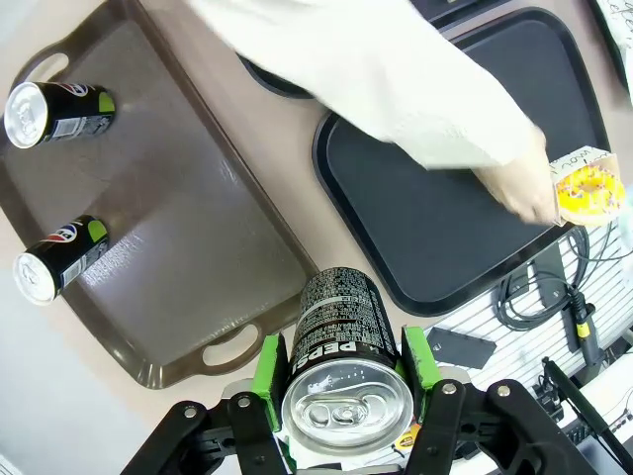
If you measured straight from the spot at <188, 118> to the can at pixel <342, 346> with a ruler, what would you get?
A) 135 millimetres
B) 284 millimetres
B)
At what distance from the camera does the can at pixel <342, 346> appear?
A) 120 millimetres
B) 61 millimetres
A)
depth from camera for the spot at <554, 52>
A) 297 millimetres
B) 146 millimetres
A)
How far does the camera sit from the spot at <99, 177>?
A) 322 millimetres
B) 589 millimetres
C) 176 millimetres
A)
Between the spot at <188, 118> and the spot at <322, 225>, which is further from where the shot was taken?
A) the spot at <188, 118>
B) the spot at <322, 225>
B)
